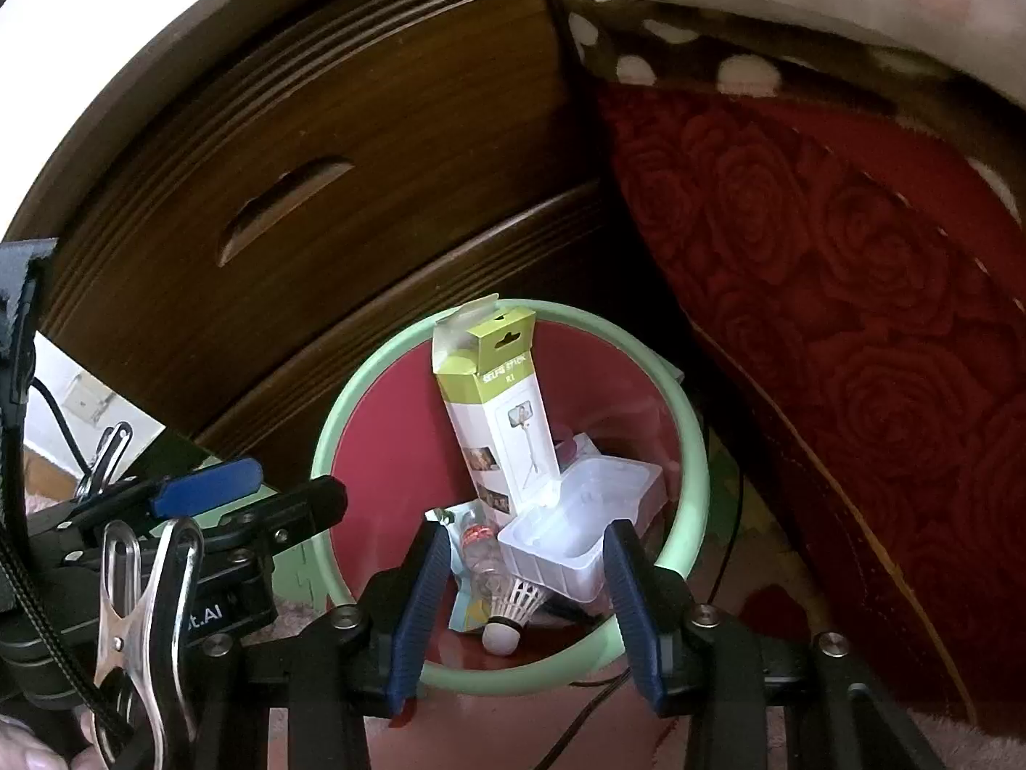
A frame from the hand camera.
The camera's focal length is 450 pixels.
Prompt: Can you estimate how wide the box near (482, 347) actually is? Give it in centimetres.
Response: That'd be about 6.1 cm.

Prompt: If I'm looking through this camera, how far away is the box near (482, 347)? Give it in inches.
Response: 10.1 in.

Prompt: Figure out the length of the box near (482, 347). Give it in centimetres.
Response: Roughly 14.9 cm at its longest.

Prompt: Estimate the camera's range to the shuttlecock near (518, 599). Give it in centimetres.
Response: The shuttlecock near (518, 599) sits about 30.7 cm away.

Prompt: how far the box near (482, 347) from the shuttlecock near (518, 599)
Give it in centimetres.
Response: roughly 18.3 cm

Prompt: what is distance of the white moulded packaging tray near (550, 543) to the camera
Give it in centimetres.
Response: That's 28.6 cm.

